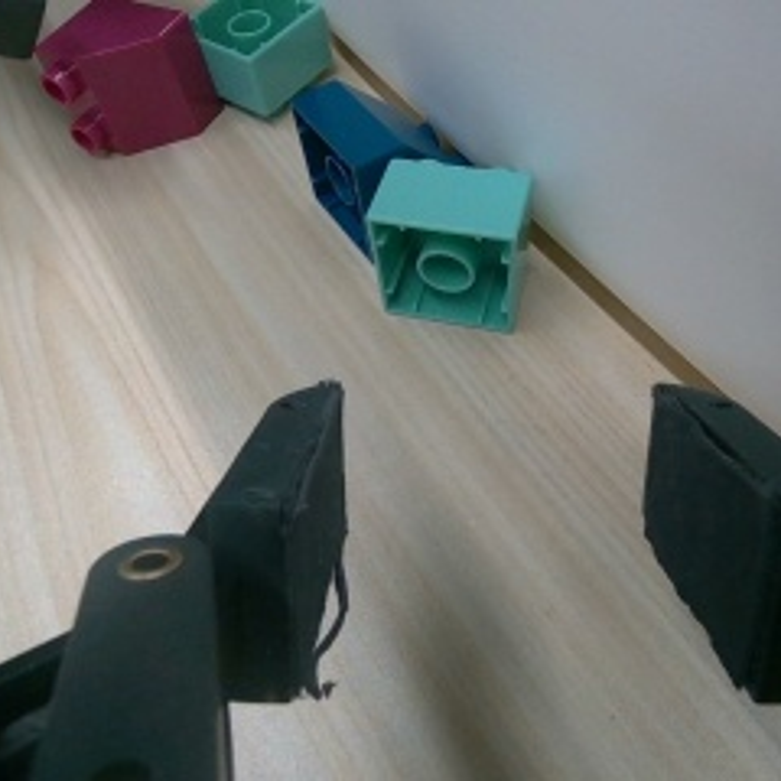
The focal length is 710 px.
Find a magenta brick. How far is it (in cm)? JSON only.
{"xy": [128, 76], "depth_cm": 19.2}
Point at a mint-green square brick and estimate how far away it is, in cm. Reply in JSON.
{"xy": [447, 216], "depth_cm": 14.3}
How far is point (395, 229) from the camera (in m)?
0.154
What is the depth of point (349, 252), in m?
0.183
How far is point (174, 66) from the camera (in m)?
0.196
